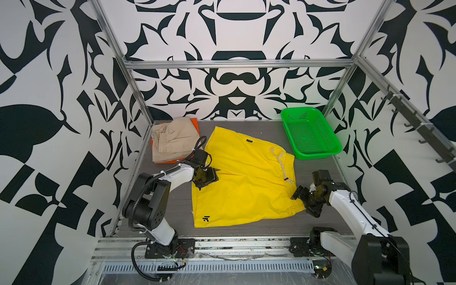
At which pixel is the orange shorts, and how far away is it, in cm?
(194, 120), 124.2 cm
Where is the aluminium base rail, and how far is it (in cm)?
(105, 250), 76.6 cm
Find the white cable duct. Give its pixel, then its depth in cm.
(292, 266), 71.6 cm
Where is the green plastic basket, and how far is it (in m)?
(309, 135), 1.162 m
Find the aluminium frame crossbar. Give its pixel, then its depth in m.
(197, 63), 0.971 m
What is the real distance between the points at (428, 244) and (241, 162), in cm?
76.7
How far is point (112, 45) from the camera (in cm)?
86.3
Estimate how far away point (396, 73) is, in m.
0.732
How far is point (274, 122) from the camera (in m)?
1.255
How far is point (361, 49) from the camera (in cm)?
89.2
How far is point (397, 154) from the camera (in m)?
0.725
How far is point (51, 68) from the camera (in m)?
0.572
